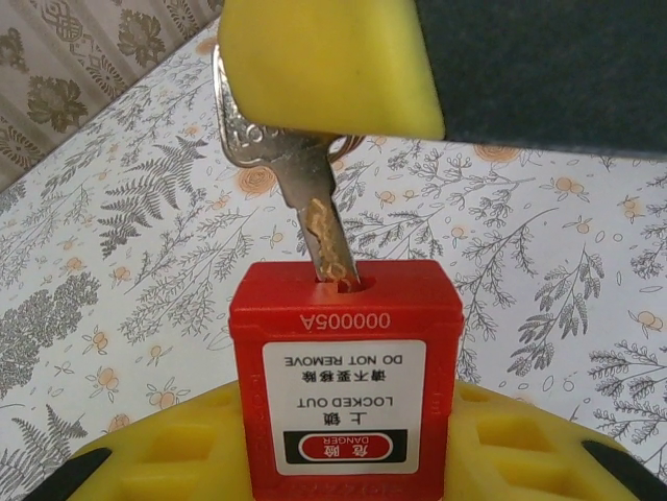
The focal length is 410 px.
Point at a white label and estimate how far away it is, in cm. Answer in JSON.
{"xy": [344, 399], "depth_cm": 7.0}
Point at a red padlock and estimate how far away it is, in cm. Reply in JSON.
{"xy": [346, 375], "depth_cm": 6.8}
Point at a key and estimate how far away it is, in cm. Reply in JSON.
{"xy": [297, 156], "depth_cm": 6.4}
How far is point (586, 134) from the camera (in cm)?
3.6
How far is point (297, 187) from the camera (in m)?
0.066
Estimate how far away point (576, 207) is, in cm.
30.6
